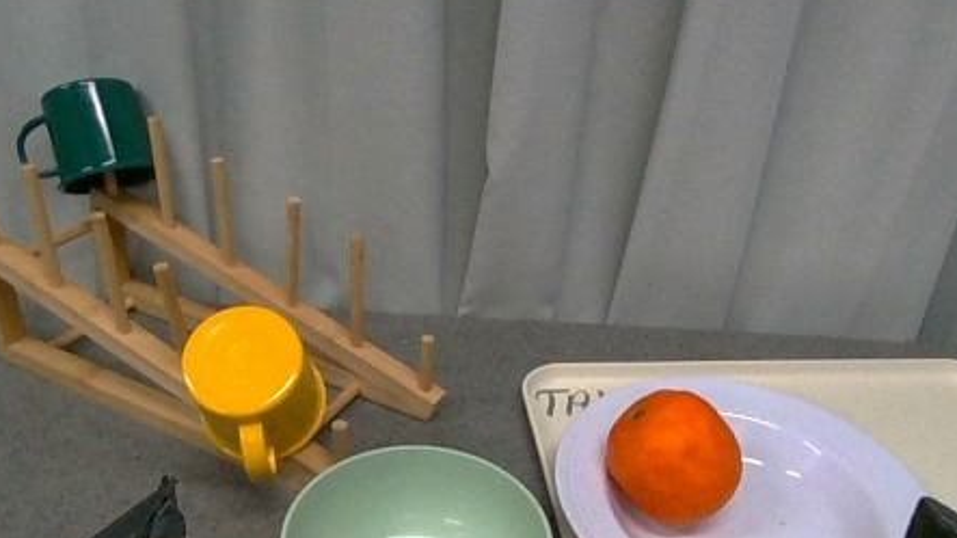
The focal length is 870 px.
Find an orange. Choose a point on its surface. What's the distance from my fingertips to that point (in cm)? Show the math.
Where the fingertips would meet: pixel (544, 522), depth ≈ 10.2 cm
Orange: pixel (670, 448), depth ≈ 48.1 cm
Forward = object depth − fingertip depth = 48.1 − 10.2 = 37.9 cm
Right of the fingertips ≈ 10.9 cm
Down from the fingertips ≈ 2.7 cm
Total distance = √(forward² + right² + down²) = √(37.9² + 10.9² + 2.7²) = 39.5 cm
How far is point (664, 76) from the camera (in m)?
0.625
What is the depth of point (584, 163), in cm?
66.0
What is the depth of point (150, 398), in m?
0.580
